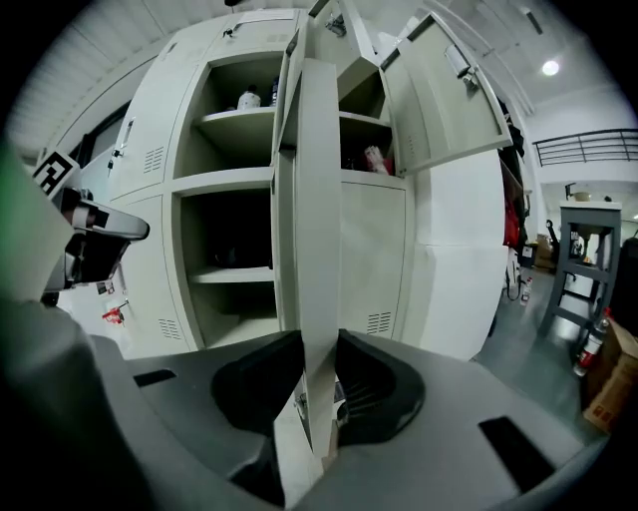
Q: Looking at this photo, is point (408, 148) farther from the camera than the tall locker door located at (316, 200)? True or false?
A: True.
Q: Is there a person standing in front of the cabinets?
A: No, nobody is standing in front of the cabinets.
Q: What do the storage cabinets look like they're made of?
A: They look like they're made of painted sheet metal.
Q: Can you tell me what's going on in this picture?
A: A gripper with black fingers is holding the edge of an open door on a bank of pale lockers, with a few items on the shelves and a bright room with a grey stand and a cardboard box off to the right.
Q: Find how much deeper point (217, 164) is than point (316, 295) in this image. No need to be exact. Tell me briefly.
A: 37 cm farther.
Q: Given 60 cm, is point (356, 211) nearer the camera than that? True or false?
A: True.
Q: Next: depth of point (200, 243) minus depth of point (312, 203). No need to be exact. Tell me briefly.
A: 31 cm farther.
